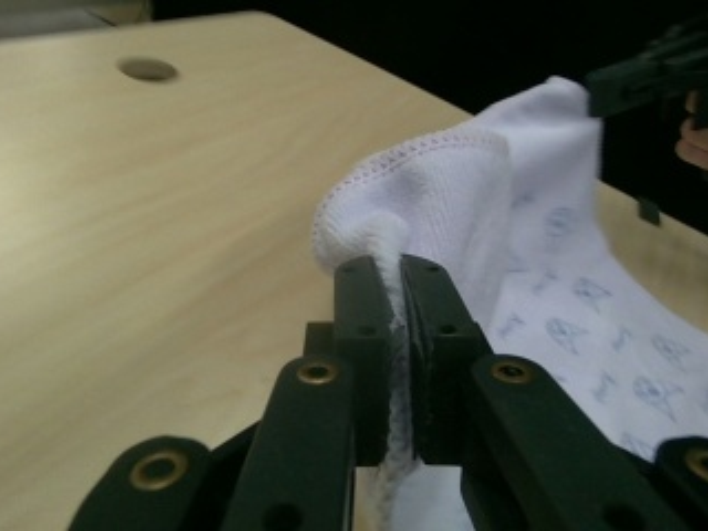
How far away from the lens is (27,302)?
21.6 centimetres

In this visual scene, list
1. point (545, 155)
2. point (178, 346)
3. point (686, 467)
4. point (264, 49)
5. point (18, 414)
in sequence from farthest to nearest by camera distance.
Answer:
point (264, 49) > point (545, 155) > point (178, 346) > point (18, 414) > point (686, 467)

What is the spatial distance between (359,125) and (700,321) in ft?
1.042

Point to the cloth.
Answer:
(448, 200)

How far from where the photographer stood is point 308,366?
7.2 centimetres

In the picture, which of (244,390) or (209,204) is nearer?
(244,390)

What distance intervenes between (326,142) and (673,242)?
334 millimetres

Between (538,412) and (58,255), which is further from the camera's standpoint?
(58,255)

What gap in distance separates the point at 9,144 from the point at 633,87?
375 millimetres

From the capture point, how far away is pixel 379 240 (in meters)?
0.111

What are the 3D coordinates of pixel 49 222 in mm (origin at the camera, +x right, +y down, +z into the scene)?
(-166, -24, 254)

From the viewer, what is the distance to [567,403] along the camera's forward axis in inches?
2.51

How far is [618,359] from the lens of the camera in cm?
27.7

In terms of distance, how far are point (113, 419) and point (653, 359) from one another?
0.295m

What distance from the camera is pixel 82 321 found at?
0.217 meters

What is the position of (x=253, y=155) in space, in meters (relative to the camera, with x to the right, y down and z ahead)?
(-0.076, -0.082, 0.357)

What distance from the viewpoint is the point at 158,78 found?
403 millimetres

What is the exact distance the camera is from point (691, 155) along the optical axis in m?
0.331
